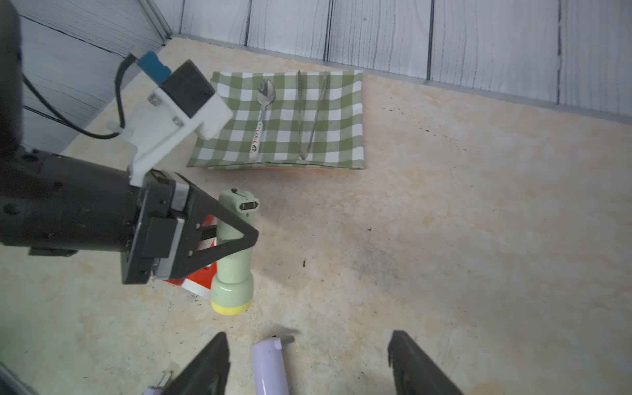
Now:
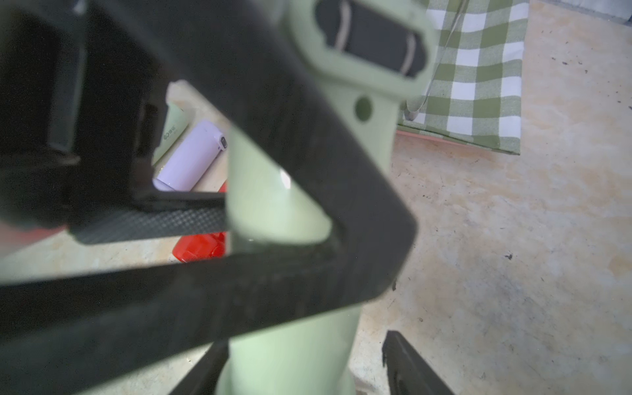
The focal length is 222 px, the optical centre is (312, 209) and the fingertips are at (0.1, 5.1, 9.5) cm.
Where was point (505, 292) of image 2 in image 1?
[369, 251]
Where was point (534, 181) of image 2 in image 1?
[379, 182]
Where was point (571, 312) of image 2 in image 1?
[405, 253]
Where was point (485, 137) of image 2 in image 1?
[344, 162]
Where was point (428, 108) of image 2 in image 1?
[314, 150]
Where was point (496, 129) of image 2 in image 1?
[350, 156]
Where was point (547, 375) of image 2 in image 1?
[396, 293]
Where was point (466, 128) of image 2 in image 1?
[335, 158]
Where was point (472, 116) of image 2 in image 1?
[338, 150]
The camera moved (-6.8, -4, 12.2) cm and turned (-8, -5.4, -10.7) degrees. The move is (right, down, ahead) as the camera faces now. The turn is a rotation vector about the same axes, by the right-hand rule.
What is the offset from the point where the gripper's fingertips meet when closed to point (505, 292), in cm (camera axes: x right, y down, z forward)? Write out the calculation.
Same point in image 1: (369, 251)
Lens distortion: small
Corrected for the turn = (369, 251) rotated by (8, 5.4, 10.7) degrees = (384, 232)
Shift in x = 384 - 505 = -121 px
Pixels from centre = 384 - 312 = 72 px
Depth = (focal length * move right - pixels from centre * move ahead) / shift = (222 * (-6.8) - 72 * 12.2) / (-121) = (-1509.6 - 878.4) / (-121) = -2388 / (-121) = 19.7 cm
Right of the camera ~ 17.2 cm
Down from the camera ~ 6.8 cm
Offset = (right, down, depth) - fingertips = (17.2, 6.8, 19.7) - (0.1, 5.1, 9.5) = (17.1, 1.7, 10.2) cm
Would closing now pinch that exact spot? no
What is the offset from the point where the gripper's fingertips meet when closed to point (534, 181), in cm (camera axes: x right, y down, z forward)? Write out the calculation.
Same point in image 1: (379, 182)
Lens distortion: small
Corrected for the turn = (379, 182) rotated by (8, 5.4, 10.7) degrees = (412, 164)
Shift in x = 412 - 534 = -122 px
Pixels from centre = 412 - 312 = 100 px
Depth = (focal length * move right - pixels from centre * move ahead) / shift = (222 * (-6.8) - 100 * 12.2) / (-122) = (-1509.6 - 1220) / (-122) = -2729.6 / (-122) = 22.4 cm
Right of the camera ~ 22.5 cm
Down from the camera ~ -2.7 cm
Offset = (right, down, depth) - fingertips = (22.5, -2.7, 22.4) - (0.1, 5.1, 9.5) = (22.4, -7.8, 12.9) cm
Would closing now pinch that exact spot? no
